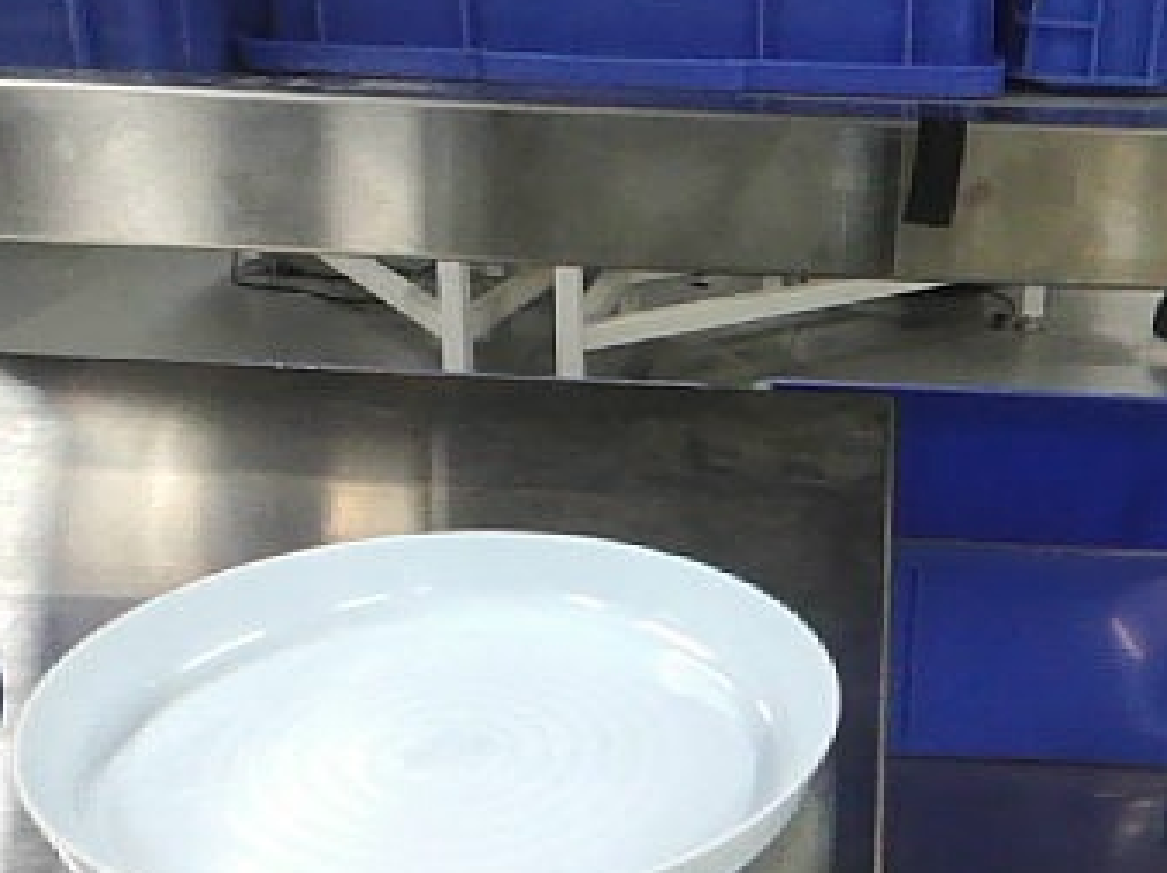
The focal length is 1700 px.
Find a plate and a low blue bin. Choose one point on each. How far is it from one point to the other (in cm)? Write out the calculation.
Plate: pixel (402, 757), depth ≈ 40.0 cm
Low blue bin: pixel (1130, 577), depth ≈ 111.2 cm
Difference in the image plane ≈ 31.5 cm
Depth difference = 111.2 - 40.0 = 71.2 cm
Total distance = √(difference in the image plane² + depth difference²) = √(31.5² + 71.2²) = 77.9 cm
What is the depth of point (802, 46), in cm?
76.6
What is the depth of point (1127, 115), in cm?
63.9
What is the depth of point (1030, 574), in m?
1.117
